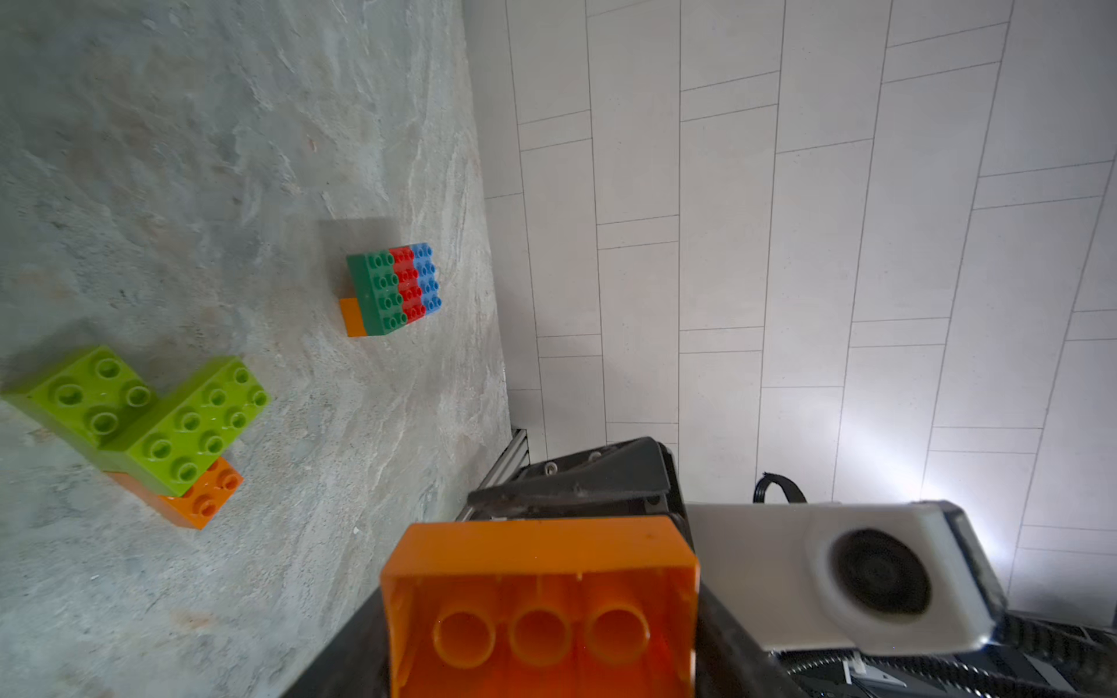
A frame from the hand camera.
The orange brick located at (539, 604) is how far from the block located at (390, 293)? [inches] Close to 12.2 in.
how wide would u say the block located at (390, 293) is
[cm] Roughly 3.3 cm.
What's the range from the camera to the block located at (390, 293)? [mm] Roughly 335 mm.
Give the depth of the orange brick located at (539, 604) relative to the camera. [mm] 72 mm from the camera.
